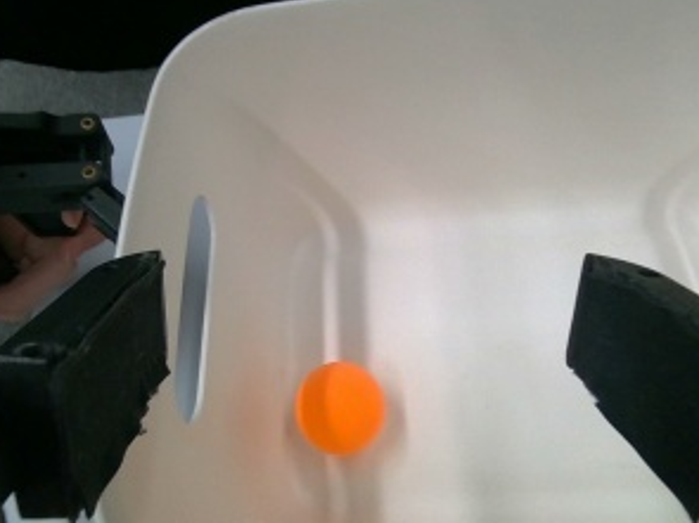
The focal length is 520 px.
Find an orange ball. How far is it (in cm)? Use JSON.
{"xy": [340, 396], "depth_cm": 23.1}
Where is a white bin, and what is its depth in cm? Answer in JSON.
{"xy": [434, 136], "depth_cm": 24.1}
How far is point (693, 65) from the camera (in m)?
0.21
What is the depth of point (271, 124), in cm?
22.0
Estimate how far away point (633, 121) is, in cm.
23.6
